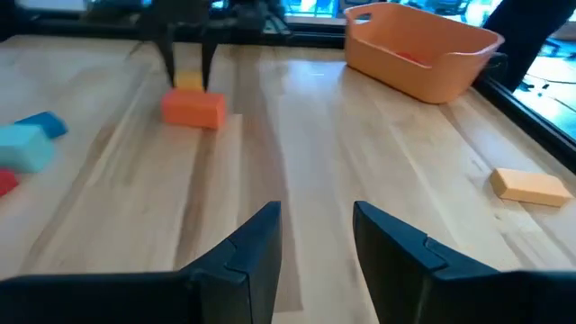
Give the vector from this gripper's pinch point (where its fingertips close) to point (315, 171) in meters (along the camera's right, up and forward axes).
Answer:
(0.010, 0.010, 0.179)

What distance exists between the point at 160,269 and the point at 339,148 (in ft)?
0.673

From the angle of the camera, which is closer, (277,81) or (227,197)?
(227,197)

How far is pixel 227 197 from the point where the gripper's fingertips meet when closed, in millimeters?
159

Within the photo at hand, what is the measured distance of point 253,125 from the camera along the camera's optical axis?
1.098 feet

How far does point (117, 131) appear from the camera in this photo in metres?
0.305

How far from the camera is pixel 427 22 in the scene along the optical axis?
475 millimetres

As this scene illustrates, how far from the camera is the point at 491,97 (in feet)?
1.412

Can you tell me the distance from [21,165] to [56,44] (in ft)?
0.995

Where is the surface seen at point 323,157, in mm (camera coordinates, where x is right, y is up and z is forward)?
(30, 5, 304)

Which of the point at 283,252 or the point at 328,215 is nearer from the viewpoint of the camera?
the point at 283,252

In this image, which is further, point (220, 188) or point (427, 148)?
point (427, 148)

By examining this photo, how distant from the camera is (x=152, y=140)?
30.0 cm

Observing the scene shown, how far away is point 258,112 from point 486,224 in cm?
26.2

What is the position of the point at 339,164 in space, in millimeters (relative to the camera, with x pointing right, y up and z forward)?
(46, -1, 299)

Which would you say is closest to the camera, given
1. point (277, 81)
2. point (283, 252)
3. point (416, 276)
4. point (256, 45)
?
point (416, 276)

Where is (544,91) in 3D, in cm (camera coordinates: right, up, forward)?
(217.5, 62.5, 253.0)

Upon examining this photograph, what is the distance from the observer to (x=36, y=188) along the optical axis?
9.50 inches

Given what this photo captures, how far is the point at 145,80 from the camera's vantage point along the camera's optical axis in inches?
15.31

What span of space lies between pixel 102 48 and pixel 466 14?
11.849ft

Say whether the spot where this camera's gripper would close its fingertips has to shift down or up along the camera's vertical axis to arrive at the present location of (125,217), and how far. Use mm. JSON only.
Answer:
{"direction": "down", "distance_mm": 24}

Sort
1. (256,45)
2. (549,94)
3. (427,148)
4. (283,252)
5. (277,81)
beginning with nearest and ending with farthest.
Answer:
(283,252)
(427,148)
(277,81)
(256,45)
(549,94)

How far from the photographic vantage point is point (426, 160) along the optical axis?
316 mm

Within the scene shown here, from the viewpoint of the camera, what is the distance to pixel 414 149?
0.328 metres

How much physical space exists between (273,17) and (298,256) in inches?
17.73

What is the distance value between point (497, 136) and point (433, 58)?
0.189 metres

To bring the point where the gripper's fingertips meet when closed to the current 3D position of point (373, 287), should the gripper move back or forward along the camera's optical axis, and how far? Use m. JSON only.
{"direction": "back", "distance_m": 0.022}
